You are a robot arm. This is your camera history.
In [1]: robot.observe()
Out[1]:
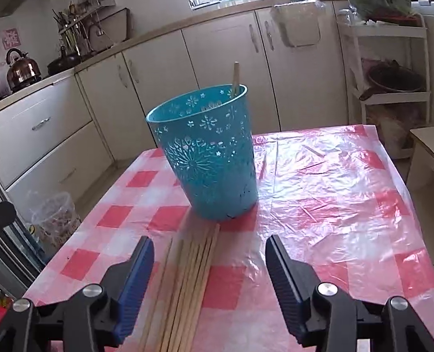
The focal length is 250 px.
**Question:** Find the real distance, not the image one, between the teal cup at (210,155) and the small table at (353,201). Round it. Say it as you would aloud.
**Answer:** Twenty centimetres.

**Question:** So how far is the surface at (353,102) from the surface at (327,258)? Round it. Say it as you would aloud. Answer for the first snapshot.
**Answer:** One hundred four centimetres.

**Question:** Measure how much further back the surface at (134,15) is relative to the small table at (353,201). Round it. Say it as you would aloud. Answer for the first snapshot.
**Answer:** One hundred twenty-three centimetres.

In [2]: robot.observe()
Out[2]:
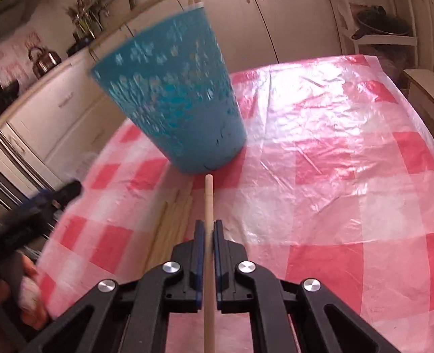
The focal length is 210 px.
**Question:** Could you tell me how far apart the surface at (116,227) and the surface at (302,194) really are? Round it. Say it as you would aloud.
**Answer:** Twenty-one centimetres.

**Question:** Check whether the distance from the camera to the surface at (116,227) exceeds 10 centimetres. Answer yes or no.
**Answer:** Yes.

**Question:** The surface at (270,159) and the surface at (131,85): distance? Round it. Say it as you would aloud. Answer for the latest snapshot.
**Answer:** Fifteen centimetres.

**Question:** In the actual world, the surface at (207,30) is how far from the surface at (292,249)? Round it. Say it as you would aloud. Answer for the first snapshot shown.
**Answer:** One hundred thirteen centimetres.

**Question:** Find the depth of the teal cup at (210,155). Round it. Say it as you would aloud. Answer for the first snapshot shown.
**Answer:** Twenty-eight centimetres.

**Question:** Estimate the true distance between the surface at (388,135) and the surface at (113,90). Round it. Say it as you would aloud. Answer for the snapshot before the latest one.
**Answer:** One hundred forty-six centimetres.

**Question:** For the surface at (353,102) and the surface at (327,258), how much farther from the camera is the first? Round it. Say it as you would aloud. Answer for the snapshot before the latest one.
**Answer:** Seventy-nine centimetres.

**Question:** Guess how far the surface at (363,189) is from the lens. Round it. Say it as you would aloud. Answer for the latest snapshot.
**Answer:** Fourteen centimetres.

